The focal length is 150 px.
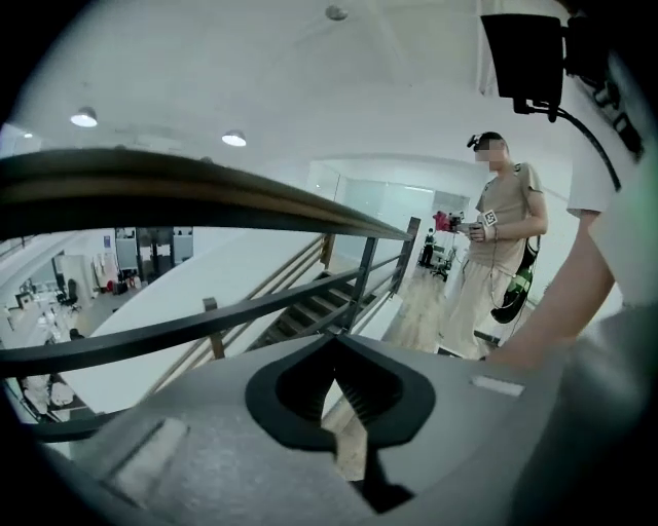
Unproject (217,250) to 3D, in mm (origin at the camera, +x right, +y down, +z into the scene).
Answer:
(-1231, -89, 1451)

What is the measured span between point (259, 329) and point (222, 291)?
2.766 ft

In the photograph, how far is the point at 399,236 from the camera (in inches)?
39.82

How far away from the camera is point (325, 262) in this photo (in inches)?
112.64

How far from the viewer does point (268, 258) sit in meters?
1.98

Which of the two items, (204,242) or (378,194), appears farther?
(204,242)

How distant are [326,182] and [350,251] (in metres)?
2.08

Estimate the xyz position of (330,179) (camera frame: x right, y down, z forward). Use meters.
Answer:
(-0.038, -2.201, 4.033)

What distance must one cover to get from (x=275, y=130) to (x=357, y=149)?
7.315ft

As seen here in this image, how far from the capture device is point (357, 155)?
2313mm

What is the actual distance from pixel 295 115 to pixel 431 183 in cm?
324.2

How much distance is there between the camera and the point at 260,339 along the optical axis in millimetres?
2057

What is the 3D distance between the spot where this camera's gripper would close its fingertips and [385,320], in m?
1.71

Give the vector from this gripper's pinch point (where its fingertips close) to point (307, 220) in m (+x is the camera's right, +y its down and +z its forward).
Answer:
(-0.053, -0.125, 0.176)

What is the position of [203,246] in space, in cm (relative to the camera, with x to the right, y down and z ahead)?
(-586.6, -56.6, 588.1)

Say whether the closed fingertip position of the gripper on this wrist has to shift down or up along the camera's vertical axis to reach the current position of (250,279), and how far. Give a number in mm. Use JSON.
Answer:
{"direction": "down", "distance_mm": 223}

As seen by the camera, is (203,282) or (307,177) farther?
(307,177)

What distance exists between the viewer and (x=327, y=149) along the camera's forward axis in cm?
250.5

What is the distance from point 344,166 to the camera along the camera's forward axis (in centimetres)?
360.3

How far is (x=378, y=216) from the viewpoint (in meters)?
4.00

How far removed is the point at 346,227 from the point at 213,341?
212.3 centimetres

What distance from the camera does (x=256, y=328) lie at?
6.601 feet

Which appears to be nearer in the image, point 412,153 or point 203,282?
point 203,282

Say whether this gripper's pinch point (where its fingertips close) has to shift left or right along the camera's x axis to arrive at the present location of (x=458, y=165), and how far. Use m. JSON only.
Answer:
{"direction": "right", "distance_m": 1.676}

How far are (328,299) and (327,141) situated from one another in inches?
109.69

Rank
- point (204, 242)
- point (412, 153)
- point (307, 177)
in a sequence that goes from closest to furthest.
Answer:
point (412, 153) < point (307, 177) < point (204, 242)

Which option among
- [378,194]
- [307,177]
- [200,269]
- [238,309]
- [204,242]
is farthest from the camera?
[204,242]
